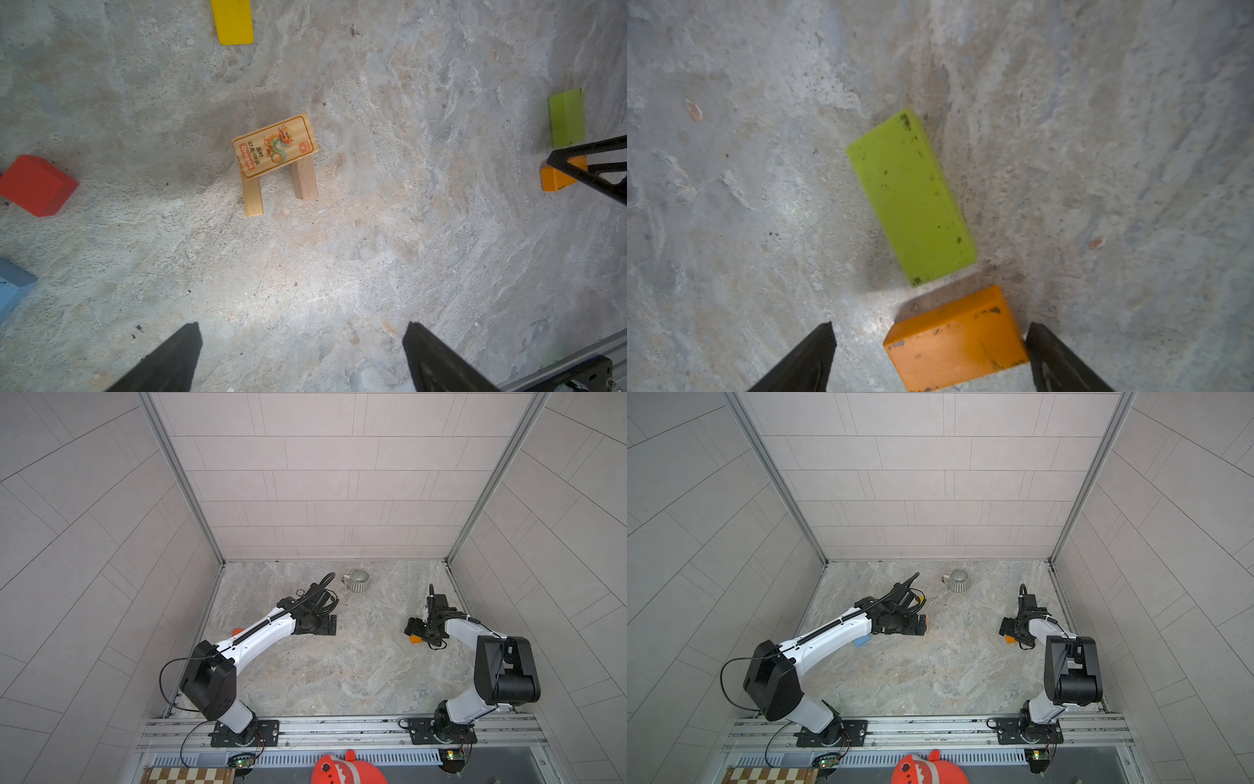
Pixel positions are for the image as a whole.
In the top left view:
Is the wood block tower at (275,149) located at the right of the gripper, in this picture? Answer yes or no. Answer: No
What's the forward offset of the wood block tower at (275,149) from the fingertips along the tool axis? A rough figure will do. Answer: 10cm
